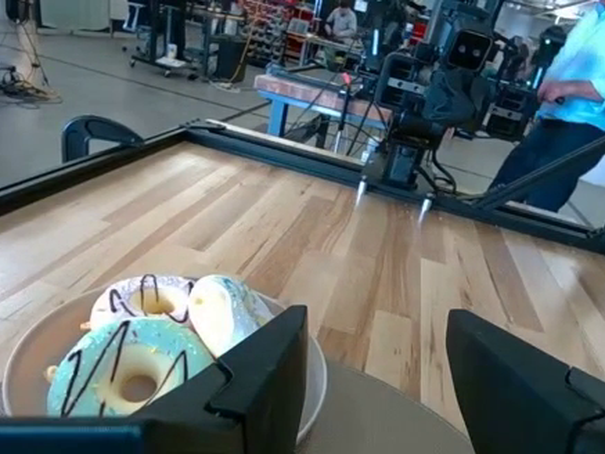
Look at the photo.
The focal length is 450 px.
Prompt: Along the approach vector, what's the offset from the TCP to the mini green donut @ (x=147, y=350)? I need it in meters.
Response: roughly 0.112 m

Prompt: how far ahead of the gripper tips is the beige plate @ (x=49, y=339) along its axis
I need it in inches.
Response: roughly 5.6 in

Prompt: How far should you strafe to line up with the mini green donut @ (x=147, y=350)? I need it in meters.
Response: 0.118 m left

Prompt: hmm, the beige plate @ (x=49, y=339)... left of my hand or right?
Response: left

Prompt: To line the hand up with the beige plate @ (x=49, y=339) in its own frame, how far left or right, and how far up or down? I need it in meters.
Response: 0.195 m left, 0.089 m down

